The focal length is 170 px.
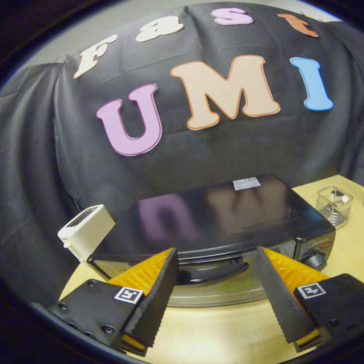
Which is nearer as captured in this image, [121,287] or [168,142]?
[121,287]

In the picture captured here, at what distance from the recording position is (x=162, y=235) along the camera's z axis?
20.3cm

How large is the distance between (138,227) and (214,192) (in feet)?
0.488

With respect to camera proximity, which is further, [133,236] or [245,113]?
[245,113]

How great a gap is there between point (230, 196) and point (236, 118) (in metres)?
0.405

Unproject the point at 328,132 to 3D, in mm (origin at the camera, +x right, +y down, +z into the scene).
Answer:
(596, -260, 464)

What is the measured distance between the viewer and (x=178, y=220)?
0.753ft

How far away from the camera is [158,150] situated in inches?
24.85

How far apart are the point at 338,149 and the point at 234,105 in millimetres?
530

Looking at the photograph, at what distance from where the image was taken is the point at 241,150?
1.876ft

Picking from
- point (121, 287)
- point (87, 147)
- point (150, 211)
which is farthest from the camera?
point (87, 147)

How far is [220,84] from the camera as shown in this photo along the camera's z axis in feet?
1.560

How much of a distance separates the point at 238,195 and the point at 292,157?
1.542 ft

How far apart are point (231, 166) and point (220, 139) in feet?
0.397

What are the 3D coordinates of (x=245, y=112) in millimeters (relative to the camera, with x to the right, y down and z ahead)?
(212, -287, 507)

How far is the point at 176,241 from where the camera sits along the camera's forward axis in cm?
18.3

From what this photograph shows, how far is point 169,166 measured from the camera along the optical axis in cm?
64.9

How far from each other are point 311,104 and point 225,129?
39.1 centimetres

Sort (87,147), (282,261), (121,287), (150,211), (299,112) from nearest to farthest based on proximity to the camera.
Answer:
(121,287) → (282,261) → (150,211) → (299,112) → (87,147)

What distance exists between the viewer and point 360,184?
481 mm

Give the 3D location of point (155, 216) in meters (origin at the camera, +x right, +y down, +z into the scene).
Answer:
(-0.045, 0.063, 0.265)

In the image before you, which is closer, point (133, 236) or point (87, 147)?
point (133, 236)

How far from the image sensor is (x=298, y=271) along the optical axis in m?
0.073
